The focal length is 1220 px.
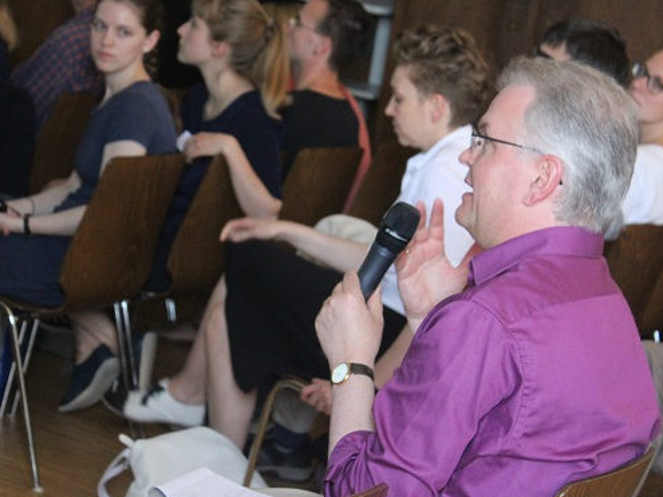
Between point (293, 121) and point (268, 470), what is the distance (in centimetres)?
167

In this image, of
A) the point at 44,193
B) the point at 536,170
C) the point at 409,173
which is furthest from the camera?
the point at 44,193

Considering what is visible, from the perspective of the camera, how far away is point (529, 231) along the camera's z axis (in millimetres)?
1889

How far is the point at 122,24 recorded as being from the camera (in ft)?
13.6

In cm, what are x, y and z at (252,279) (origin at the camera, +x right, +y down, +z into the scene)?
(-23, 9, 351)

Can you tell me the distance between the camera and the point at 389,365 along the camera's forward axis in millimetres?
3051

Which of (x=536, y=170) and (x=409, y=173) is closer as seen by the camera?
(x=536, y=170)

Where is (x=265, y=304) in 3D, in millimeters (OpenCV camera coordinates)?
(-187, 161, 3470)

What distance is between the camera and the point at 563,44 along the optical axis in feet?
12.9

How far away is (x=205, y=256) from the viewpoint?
13.3ft

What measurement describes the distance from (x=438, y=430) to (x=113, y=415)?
8.21ft

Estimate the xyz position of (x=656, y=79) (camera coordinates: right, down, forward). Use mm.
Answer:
(1087, -564, 4121)

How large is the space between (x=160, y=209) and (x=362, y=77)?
110 inches

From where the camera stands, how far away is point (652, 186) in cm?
390

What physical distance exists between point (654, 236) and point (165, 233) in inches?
63.8

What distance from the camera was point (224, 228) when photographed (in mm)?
3737

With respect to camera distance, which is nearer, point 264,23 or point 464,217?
point 464,217

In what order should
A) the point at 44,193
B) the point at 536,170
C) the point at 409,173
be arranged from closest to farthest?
the point at 536,170
the point at 409,173
the point at 44,193

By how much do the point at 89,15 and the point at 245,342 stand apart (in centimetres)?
215

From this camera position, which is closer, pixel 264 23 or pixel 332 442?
pixel 332 442

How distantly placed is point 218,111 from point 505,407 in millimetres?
2763

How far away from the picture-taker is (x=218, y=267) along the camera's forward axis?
415 centimetres

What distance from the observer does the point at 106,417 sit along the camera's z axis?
4.02 m
